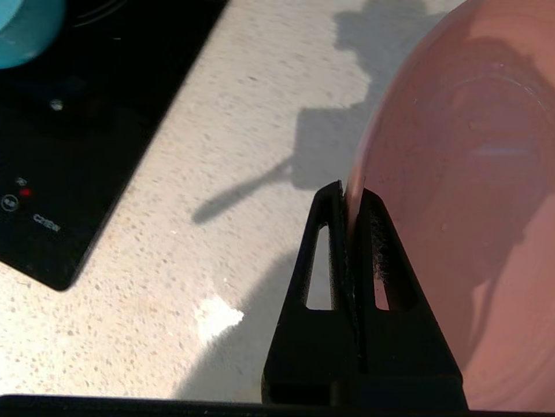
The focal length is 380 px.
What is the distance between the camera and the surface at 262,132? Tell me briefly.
Estimated at 287 millimetres.
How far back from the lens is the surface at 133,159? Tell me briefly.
Approximately 287 millimetres.
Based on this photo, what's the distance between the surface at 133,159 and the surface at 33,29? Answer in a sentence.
I'd say 100 millimetres.
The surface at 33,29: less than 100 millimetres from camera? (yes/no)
No
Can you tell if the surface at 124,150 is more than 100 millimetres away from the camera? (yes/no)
Yes
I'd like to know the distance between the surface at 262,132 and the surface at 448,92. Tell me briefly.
roughly 155 millimetres
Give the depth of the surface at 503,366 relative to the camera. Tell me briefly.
About 174 millimetres.
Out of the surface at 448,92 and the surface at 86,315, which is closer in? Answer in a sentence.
The surface at 448,92 is closest.
